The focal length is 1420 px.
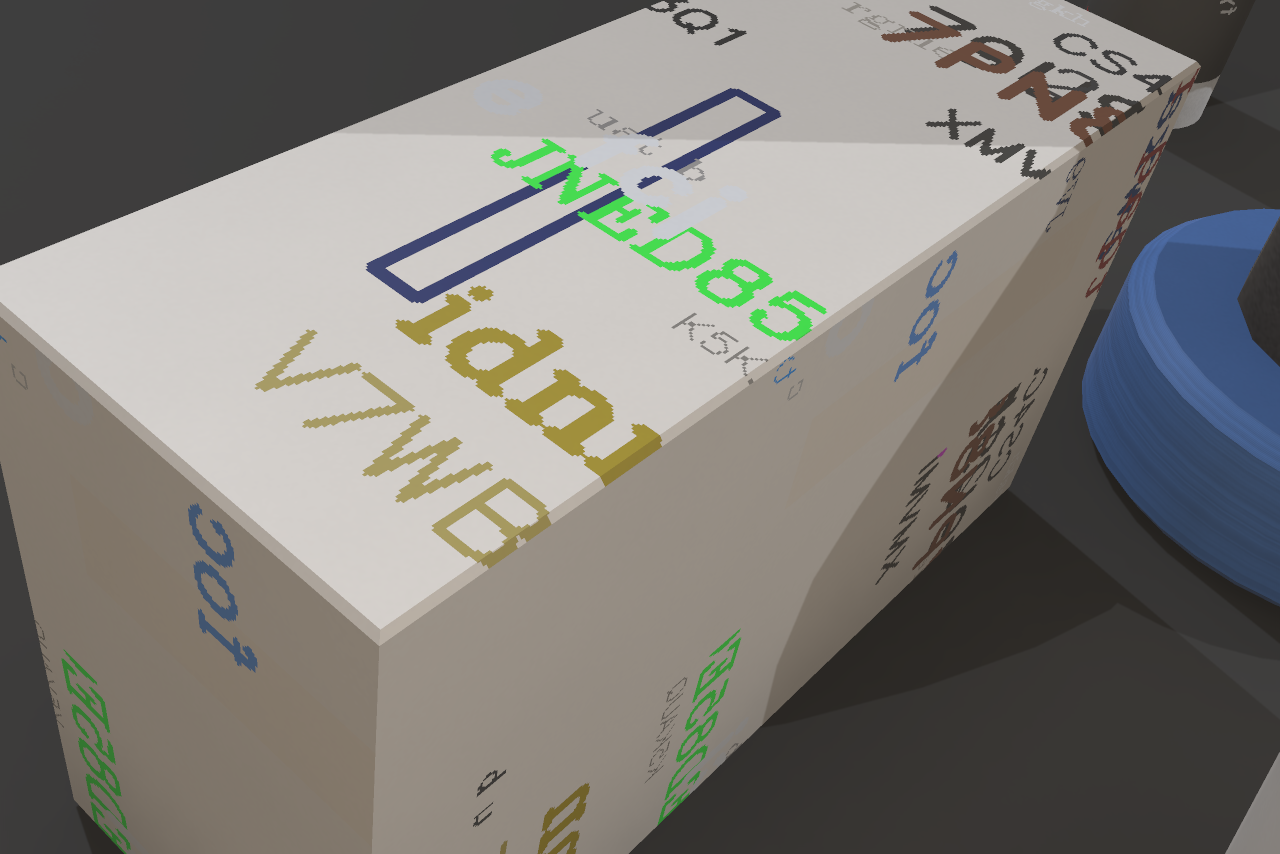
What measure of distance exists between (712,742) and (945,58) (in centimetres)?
11.0

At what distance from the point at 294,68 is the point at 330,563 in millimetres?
275

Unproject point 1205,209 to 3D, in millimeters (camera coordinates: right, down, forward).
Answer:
(154, -59, 386)

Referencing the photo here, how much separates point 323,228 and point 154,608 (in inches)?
1.78

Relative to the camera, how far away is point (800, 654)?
231mm

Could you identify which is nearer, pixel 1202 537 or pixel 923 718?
pixel 923 718

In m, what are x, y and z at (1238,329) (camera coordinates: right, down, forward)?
(0.119, -0.019, 0.283)

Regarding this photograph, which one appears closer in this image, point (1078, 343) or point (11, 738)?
point (11, 738)

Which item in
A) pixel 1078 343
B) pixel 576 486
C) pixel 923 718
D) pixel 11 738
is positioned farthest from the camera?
pixel 1078 343

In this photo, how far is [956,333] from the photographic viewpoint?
20.1 cm

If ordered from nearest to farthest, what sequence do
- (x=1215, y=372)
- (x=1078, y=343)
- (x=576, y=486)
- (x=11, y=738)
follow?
(x=576, y=486) → (x=11, y=738) → (x=1215, y=372) → (x=1078, y=343)

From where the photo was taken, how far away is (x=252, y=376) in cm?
14.0

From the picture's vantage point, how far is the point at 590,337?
15.2cm

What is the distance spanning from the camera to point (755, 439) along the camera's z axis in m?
0.162

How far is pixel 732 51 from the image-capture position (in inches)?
8.06

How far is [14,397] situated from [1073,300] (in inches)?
6.73

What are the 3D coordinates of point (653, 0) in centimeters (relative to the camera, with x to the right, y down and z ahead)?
(0.4, -12.9, 42.9)

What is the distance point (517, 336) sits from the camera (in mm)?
150

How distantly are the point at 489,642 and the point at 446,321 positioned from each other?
36mm

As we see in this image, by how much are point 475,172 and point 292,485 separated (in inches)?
2.23

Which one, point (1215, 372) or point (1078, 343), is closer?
point (1215, 372)

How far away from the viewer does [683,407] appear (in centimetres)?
14.6

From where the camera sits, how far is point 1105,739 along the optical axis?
0.808ft
